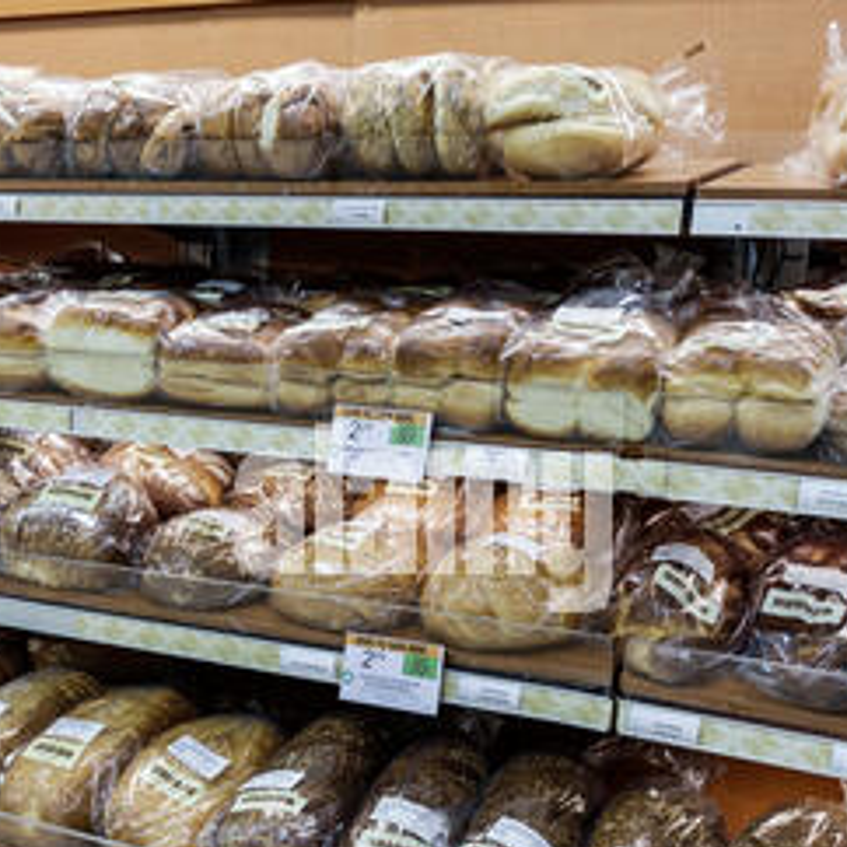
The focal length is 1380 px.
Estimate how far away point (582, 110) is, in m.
1.329
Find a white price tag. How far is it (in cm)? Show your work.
Pixel: (379, 442)
Edge pixels: (330, 442), (428, 446)
Apparent span = sqrt((428 - 330)^2 + (446 - 442)^2) = 98 px
True span ≈ 10.1 cm
Distance = focal length * true span / apparent span = 1380 * 10.1 / 98 = 142.2 cm
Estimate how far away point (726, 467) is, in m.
1.293
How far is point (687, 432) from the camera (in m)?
1.318
